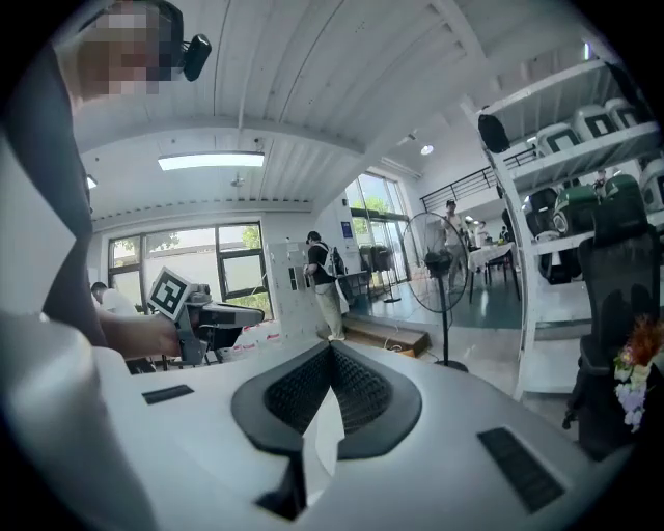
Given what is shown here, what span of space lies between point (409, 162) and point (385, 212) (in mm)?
3164

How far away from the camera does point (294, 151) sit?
198.5cm

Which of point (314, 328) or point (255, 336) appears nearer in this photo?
point (255, 336)

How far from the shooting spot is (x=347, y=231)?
13.981ft

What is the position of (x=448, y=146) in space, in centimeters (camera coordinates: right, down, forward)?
(517.2, -510.9, 485.4)

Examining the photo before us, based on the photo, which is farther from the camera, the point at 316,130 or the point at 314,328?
the point at 314,328

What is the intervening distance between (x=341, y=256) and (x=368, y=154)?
251.7 cm

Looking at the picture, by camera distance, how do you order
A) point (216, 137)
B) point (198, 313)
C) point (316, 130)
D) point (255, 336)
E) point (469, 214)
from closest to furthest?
point (198, 313) → point (216, 137) → point (316, 130) → point (255, 336) → point (469, 214)

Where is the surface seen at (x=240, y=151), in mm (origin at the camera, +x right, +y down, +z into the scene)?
(-998, -1254, 1385)

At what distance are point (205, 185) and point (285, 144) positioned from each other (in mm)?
1610

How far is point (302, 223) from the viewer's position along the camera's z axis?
143.76 inches

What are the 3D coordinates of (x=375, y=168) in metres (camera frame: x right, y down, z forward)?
(1.846, -3.895, 5.663)

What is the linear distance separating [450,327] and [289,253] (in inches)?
109.21

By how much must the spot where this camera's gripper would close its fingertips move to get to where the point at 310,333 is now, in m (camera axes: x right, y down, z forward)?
(-0.364, 1.307, 2.800)

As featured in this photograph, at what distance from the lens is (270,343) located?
2.552 m

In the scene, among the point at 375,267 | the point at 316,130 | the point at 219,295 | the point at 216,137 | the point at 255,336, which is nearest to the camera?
the point at 216,137

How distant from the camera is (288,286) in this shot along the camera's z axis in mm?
2843

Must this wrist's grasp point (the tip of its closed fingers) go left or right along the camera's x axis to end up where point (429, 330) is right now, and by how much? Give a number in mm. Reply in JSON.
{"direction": "right", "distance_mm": 1252}

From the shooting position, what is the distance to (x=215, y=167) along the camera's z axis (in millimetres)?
1855

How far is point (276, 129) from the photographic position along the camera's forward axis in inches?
55.03

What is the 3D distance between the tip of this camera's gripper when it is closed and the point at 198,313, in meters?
0.227

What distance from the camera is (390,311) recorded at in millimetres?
2626

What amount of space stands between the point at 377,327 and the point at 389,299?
141.8 centimetres

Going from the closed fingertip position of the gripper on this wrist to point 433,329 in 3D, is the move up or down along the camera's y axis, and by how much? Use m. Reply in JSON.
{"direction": "down", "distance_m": 0.748}

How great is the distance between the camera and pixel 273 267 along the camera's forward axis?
2756 mm

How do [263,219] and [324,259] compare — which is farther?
[263,219]

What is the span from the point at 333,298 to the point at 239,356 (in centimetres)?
191.6
